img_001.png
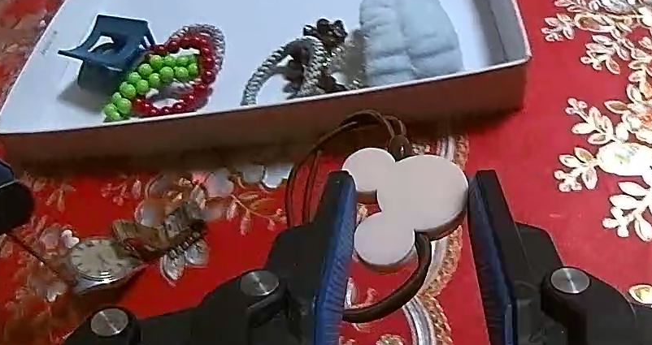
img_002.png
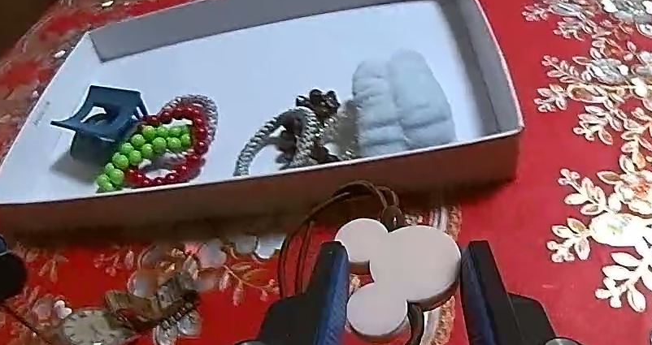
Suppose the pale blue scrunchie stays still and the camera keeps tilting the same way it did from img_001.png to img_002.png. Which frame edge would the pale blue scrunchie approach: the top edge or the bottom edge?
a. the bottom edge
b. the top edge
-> a
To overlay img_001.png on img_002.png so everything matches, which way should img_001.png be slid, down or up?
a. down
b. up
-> a
